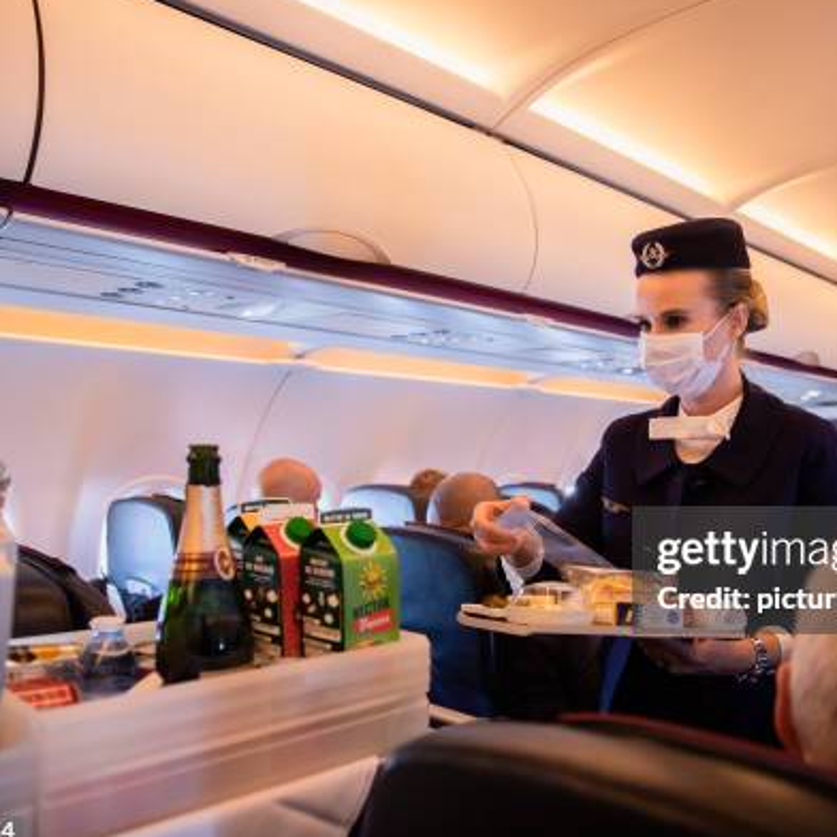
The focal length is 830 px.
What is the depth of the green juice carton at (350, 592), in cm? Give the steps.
Opposite edges: (344, 511), (344, 651)
Actual size ≈ 21.4 cm
Apparent size = 651 − 511 = 140 px
Distance from the camera = focal length × actual size ÷ apparent size = 830 × 21.4 ÷ 140 = 126.9 cm
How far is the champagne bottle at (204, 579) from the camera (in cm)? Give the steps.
Opposite edges: (199, 443), (198, 678)
Actual size ≈ 33.5 cm
Apparent size = √((199 − 198)² + (678 − 443)²) = 235 px
Distance from the camera = focal length × actual size ÷ apparent size = 830 × 33.5 ÷ 235 = 118.3 cm
